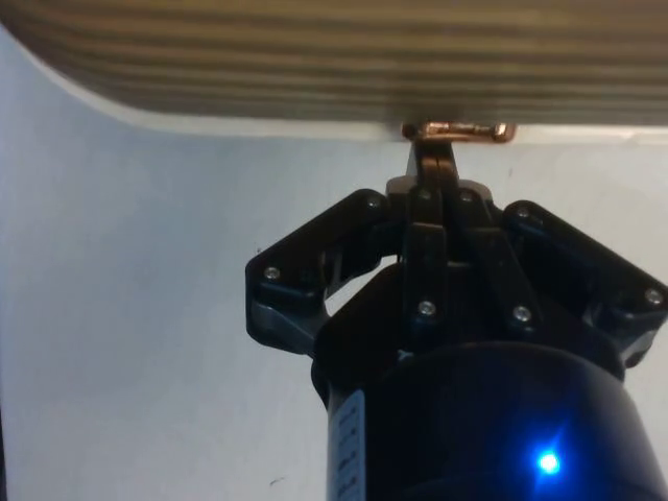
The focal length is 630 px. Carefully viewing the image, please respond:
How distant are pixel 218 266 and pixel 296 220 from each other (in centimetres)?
6.5

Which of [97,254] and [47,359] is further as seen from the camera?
[47,359]

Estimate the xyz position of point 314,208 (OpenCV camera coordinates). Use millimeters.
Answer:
(-14, -35, 418)

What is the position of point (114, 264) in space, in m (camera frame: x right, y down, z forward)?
(-0.152, 0.002, 0.438)

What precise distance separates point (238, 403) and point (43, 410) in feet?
0.499

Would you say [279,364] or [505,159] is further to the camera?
[279,364]

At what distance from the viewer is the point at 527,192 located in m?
0.413

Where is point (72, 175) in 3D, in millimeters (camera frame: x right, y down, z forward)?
(-168, -55, 407)

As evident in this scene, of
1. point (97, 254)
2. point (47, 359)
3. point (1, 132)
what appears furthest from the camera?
point (47, 359)

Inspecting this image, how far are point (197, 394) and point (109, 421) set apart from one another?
0.077 metres

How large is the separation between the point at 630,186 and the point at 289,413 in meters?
0.297

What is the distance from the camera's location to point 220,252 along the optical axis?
43.3cm

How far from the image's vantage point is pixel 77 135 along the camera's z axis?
1.296 ft

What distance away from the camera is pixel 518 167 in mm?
405

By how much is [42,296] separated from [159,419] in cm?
13.1

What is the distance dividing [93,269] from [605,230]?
0.348 m

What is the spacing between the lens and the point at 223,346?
47.1cm

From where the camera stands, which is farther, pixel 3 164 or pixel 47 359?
pixel 47 359

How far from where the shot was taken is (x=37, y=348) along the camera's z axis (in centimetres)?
47.1

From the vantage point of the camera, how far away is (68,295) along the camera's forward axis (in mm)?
449

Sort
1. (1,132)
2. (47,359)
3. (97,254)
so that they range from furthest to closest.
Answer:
(47,359), (97,254), (1,132)

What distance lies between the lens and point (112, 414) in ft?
1.646

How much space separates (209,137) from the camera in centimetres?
39.5
